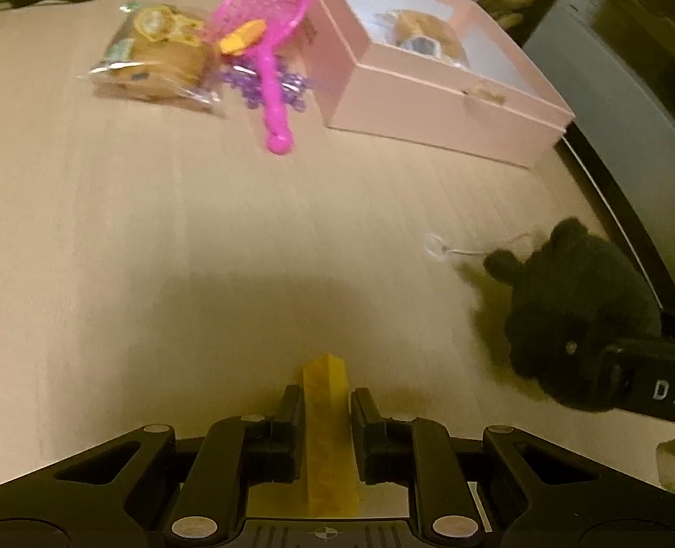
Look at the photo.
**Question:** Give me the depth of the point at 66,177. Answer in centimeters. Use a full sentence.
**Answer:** The point at 66,177 has a depth from the camera of 18.6 centimeters.

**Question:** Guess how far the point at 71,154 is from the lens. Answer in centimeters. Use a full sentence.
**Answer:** The range from the camera to the point at 71,154 is 19.4 centimeters.

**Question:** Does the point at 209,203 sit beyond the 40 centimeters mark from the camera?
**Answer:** no

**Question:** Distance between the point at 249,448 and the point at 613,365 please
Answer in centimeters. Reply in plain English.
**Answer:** Straight-line distance, the point at 249,448 to the point at 613,365: 12.6 centimeters.

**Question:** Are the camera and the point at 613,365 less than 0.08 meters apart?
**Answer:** no

